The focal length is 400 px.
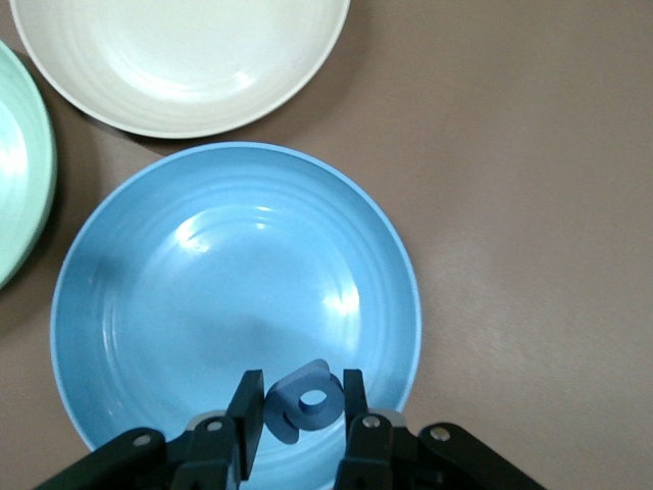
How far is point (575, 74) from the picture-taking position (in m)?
0.255

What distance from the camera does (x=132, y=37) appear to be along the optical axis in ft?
0.811

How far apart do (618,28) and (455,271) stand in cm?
19.6

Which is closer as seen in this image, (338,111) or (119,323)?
(119,323)

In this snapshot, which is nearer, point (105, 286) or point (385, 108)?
point (105, 286)

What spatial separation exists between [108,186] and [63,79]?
0.065 m

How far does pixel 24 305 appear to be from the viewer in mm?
233

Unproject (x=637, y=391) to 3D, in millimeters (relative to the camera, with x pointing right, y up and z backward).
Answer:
(187, -88, -237)

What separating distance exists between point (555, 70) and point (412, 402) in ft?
0.754

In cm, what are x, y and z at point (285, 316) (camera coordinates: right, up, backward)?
(-2.6, -4.1, -23.2)

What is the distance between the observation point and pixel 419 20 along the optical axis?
25.6cm

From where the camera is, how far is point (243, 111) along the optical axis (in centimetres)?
23.1

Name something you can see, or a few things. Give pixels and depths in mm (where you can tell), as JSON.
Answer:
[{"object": "blue plate", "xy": [154, 337], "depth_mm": 229}, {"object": "blue letter", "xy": [303, 400]}]

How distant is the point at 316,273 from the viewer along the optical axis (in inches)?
9.24

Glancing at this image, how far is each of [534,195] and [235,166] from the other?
0.606 feet

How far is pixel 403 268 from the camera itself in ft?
0.704

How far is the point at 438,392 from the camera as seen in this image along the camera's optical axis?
23.4 centimetres
